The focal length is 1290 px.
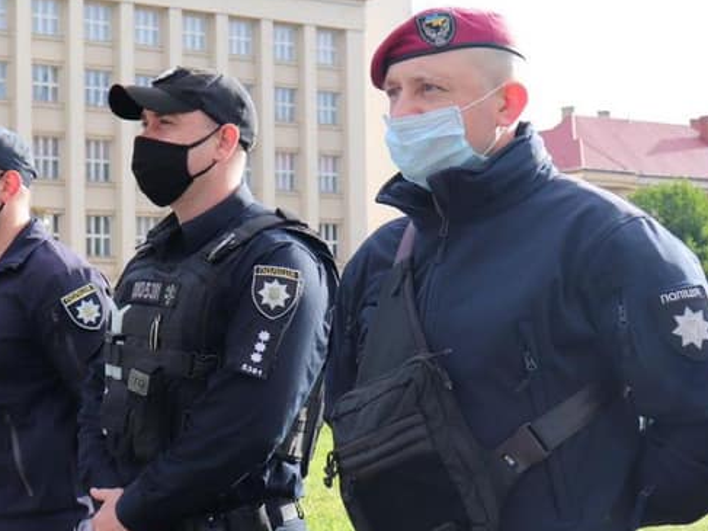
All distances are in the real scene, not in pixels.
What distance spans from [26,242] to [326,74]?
7134 cm

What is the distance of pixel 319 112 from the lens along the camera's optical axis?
245 feet

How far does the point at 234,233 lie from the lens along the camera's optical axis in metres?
3.30

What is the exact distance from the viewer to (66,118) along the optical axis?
215ft

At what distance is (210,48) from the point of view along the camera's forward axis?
70.2 meters

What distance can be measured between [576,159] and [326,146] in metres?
16.7

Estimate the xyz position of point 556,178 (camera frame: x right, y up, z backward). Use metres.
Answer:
(0.40, 0.17, -2.63)

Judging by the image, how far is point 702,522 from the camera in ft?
29.6

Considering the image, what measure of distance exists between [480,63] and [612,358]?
0.66 metres

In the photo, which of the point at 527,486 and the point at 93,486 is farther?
the point at 93,486

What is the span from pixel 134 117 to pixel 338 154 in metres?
71.9

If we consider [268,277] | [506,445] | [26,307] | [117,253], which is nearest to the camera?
[506,445]

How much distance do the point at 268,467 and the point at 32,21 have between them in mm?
64731

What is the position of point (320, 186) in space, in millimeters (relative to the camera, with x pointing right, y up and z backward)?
(-1941, 4514, -74548)

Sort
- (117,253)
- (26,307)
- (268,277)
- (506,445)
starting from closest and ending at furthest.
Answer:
(506,445)
(268,277)
(26,307)
(117,253)

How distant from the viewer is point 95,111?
66647 millimetres

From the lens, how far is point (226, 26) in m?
70.4

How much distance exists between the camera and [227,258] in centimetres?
328

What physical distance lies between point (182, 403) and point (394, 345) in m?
0.90

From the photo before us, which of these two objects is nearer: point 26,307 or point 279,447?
point 279,447

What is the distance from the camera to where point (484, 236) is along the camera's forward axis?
8.39 feet

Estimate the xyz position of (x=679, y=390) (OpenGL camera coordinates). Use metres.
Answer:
(0.56, -0.22, -2.30)

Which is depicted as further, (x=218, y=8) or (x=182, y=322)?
(x=218, y=8)
